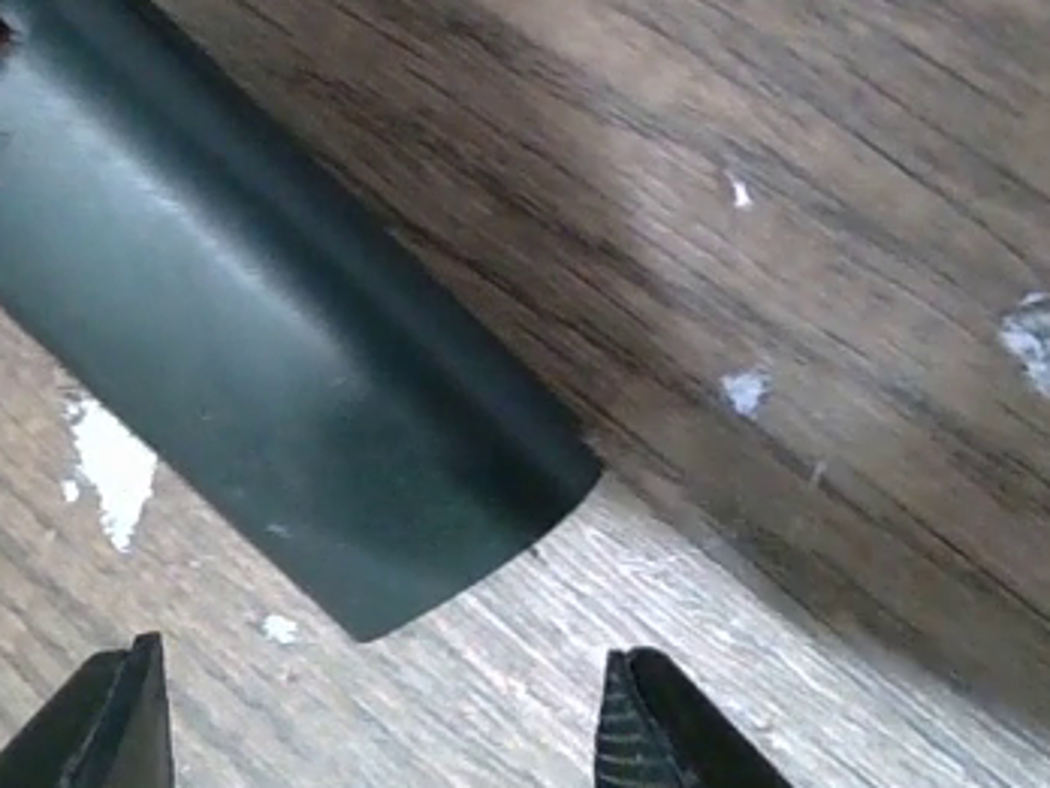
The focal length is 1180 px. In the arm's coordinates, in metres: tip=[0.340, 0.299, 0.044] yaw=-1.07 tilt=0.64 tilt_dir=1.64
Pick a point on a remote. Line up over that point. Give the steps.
Remote: at (179, 297)
Where the gripper would land: (586, 601)
Offset right in the image ≈ -0.028 m
Offset up in the image ≈ 0.032 m
Image right, in the arm's axes = (cos(yaw), sin(yaw)) = (cos(-1.07), sin(-1.07)) = (0.480, -0.877)
Image up, in the arm's axes = (-sin(yaw), cos(yaw)) = (0.877, 0.480)
Move = offset right × image right + offset up × image up = -0.028 × (0.480, -0.877) + 0.032 × (0.877, 0.480) = (0.015, 0.040) m
Goal = tip + move = (0.340, 0.299) + (0.015, 0.040) = (0.355, 0.339) m
Length of the move = √(0.015² + 0.040²) = 0.043 m
Lined up before moving (within 0.02 m)? 0.043 ≥ 0.02, so no
